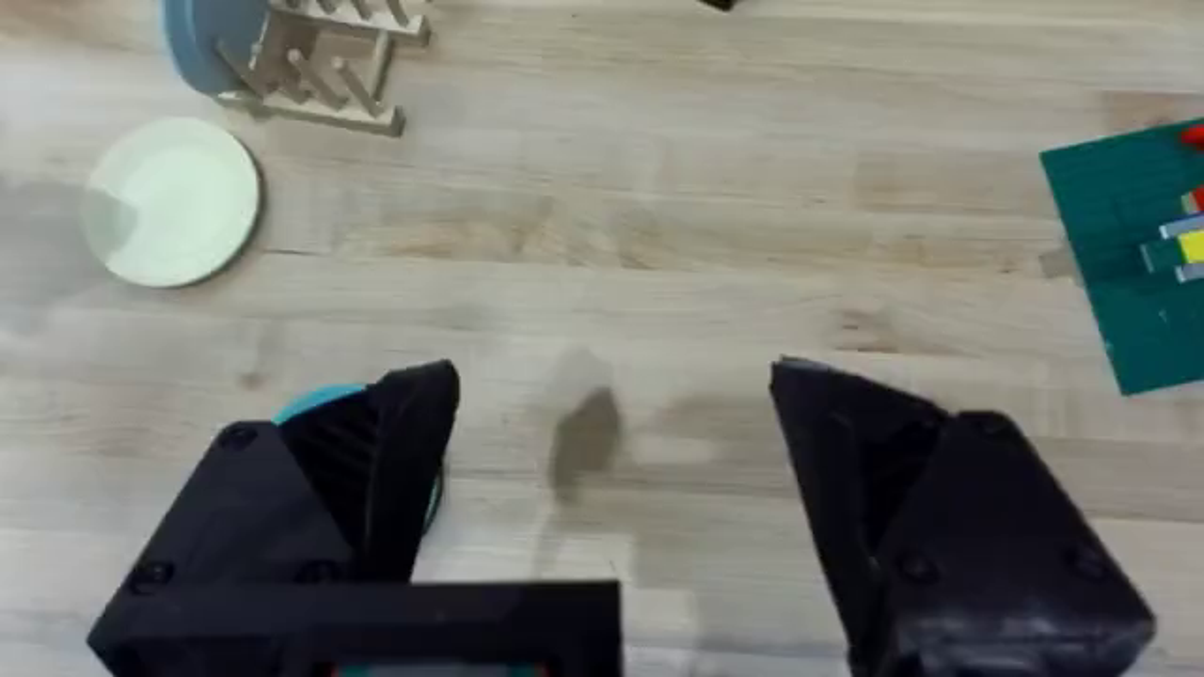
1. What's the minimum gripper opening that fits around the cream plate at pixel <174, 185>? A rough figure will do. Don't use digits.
twelve centimetres
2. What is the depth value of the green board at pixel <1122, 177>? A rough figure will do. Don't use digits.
forty-three centimetres
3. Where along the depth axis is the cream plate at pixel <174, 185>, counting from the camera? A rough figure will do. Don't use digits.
forty-six centimetres
